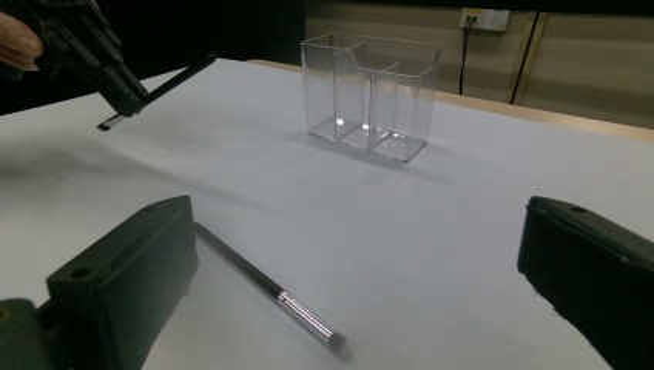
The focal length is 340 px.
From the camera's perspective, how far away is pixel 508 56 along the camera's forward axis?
1.31 metres

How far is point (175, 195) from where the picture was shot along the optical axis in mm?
294

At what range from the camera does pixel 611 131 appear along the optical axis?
42.3 cm

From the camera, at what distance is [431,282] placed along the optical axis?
209mm

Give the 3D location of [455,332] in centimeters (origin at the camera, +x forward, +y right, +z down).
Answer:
(18.0, 7.0, 8.0)

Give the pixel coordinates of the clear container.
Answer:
(370, 93)

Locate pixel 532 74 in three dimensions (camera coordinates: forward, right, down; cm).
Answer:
(129.2, 80.3, -42.5)

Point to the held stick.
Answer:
(173, 82)

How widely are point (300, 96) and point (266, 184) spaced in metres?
0.23

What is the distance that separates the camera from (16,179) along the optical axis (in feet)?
1.05

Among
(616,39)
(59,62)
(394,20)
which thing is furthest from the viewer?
(394,20)

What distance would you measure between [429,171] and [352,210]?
0.09m

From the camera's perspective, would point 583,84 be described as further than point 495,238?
Yes

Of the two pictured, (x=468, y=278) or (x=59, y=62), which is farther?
(x=59, y=62)

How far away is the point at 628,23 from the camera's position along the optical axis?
1074mm

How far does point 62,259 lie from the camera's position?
232 mm

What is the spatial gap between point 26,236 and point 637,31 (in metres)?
1.56

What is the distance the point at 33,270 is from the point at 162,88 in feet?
0.54

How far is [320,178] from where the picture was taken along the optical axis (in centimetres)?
31.1
